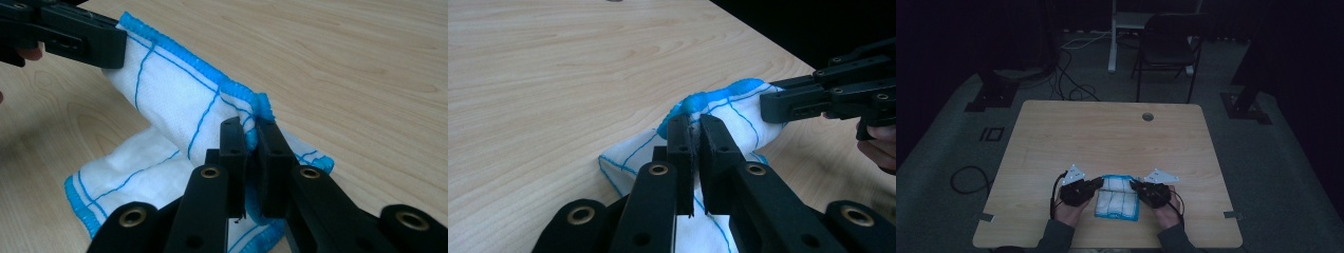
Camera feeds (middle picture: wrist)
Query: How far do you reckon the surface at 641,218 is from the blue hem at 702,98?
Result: approximately 82 millimeters
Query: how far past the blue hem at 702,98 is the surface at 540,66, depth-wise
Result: approximately 109 millimeters
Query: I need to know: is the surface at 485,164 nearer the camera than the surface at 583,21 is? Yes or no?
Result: yes
